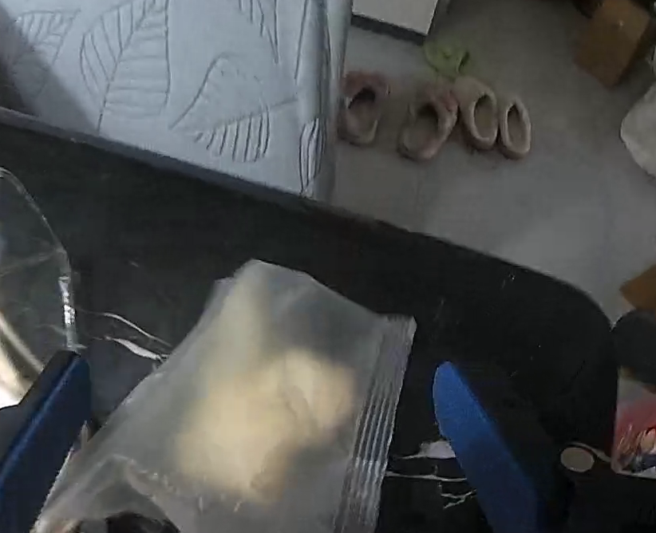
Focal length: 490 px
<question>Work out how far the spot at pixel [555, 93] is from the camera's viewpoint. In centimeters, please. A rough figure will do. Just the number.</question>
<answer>146</answer>
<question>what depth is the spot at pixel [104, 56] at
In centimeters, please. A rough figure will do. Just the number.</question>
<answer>37</answer>
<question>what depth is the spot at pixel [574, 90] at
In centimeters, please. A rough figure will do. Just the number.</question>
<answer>150</answer>
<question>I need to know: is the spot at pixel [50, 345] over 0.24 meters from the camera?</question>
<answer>no</answer>
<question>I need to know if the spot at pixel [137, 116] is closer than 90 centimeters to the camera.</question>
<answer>yes</answer>
